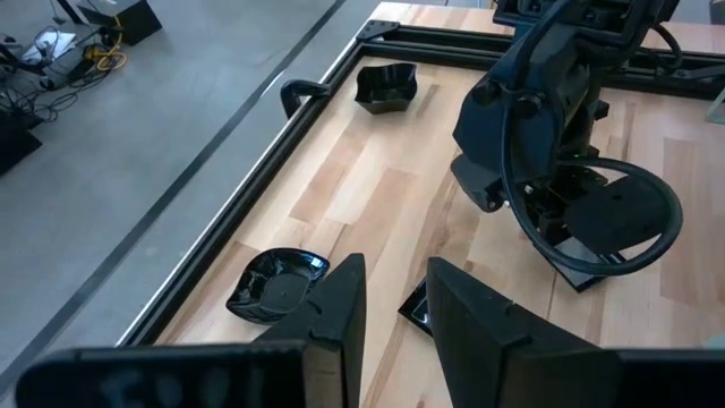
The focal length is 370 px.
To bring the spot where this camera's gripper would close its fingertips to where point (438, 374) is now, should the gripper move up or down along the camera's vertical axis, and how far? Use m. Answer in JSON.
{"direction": "down", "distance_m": 0.131}

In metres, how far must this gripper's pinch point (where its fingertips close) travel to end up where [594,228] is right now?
0.204

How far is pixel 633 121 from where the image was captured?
1.526 ft

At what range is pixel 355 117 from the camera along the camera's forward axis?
0.549m

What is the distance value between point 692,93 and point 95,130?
2.605 metres

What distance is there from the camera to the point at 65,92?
238.3 centimetres

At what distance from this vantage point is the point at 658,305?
0.334m

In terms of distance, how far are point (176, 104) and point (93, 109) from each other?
0.578 meters

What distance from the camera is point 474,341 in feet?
0.234

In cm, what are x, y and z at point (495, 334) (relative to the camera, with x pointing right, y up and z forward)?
(2.2, -2.2, 6.3)

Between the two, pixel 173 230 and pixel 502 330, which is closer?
pixel 502 330

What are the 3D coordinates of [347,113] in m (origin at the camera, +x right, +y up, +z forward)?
(-0.028, 0.141, 0.555)

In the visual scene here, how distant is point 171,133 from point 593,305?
84.73 inches

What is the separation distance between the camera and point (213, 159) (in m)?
1.817

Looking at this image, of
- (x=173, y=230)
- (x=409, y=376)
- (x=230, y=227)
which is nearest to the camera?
(x=409, y=376)

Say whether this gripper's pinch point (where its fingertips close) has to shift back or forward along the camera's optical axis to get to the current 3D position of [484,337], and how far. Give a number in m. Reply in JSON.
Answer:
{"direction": "back", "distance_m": 0.043}

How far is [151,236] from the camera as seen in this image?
1581mm

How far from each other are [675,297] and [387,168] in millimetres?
325

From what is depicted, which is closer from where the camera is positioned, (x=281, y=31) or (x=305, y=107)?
(x=305, y=107)

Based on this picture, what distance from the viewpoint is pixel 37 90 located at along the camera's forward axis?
2.346m

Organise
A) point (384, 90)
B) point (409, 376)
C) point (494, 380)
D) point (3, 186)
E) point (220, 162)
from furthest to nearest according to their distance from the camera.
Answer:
point (3, 186) > point (220, 162) > point (384, 90) > point (409, 376) > point (494, 380)

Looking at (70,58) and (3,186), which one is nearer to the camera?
(3,186)

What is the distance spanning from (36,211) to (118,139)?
1.719 feet

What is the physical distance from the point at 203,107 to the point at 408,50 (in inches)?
71.98

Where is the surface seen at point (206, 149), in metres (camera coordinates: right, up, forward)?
(-0.815, 0.298, 1.876)

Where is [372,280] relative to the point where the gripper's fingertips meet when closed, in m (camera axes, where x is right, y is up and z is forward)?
(-0.003, -0.059, 0.282)

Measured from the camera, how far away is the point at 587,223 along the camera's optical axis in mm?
255
